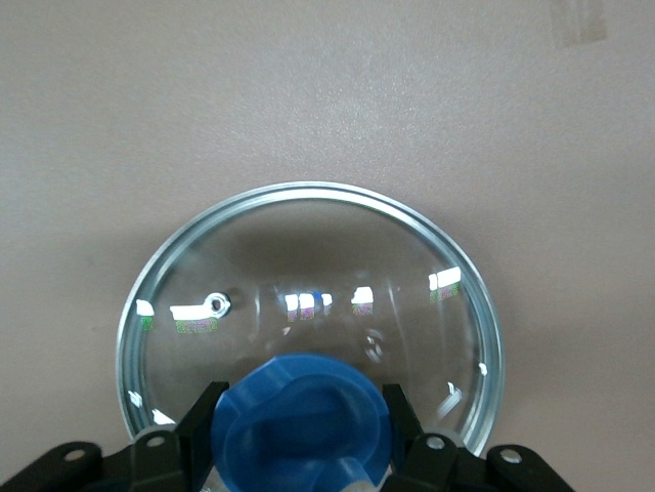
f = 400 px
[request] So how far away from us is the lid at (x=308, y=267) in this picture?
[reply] Measured from the camera, the lid at (x=308, y=267) is 174 millimeters away.
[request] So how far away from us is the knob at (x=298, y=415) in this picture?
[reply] Measured from the camera, the knob at (x=298, y=415) is 138 millimeters away.
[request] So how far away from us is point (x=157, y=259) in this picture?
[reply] Measured from the camera, point (x=157, y=259) is 175 millimeters away.
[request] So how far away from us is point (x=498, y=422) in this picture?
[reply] Measured from the camera, point (x=498, y=422) is 191 millimeters away.
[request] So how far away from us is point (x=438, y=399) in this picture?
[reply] Measured from the camera, point (x=438, y=399) is 184 millimeters away.
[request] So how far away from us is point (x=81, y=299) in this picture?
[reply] Measured from the camera, point (x=81, y=299) is 178 millimeters away.
